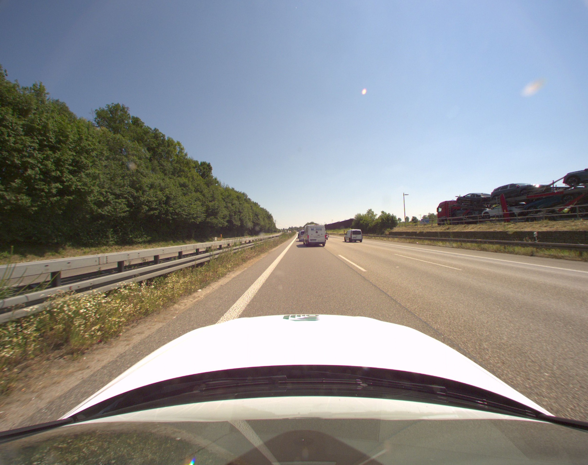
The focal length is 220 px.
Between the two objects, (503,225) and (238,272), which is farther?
(503,225)

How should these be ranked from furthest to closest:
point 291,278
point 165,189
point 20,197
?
point 165,189, point 20,197, point 291,278

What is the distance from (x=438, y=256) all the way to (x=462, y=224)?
16.0 meters

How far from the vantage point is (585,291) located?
531 cm

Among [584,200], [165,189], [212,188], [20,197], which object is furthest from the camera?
[212,188]

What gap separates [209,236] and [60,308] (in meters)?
63.5

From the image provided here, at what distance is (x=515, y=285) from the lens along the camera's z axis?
611 centimetres

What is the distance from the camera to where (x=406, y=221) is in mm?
40426

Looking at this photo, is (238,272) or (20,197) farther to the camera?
(20,197)

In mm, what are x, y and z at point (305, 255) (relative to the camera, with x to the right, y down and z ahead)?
(513, 1590, 14560)

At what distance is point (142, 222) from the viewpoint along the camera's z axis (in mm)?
36266

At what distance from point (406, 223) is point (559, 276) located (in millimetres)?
37576

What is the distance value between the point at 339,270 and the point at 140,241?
37472 millimetres

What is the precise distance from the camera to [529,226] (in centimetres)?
1674

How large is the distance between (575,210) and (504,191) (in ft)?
21.1

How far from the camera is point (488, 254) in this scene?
43.8ft

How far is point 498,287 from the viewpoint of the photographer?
5855mm

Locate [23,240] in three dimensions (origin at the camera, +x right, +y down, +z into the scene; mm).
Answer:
(-25622, 845, 20519)

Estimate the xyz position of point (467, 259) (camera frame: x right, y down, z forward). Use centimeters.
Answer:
(883, 145, 1145)

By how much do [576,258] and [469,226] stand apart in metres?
13.7

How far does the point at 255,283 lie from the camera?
22.3 ft

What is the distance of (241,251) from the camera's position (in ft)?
42.9

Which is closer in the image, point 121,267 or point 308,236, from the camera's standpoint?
point 121,267
